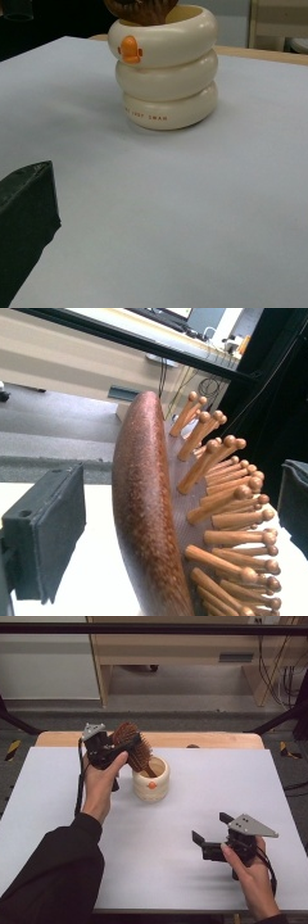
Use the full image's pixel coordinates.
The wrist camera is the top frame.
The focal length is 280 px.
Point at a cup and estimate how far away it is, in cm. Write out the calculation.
Pixel: (164, 70)
Endpoints: (160, 25), (184, 127)
Apparent size = √((184 − 160)² + (127 − 25)²) = 105 px
Physical size ≈ 9.5 cm
Distance from the camera = focal length × physical size / apparent size = 280 × 9.5 / 105 = 25.3 cm
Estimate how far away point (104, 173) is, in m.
0.24
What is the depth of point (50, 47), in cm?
57.6
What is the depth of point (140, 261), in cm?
17.4
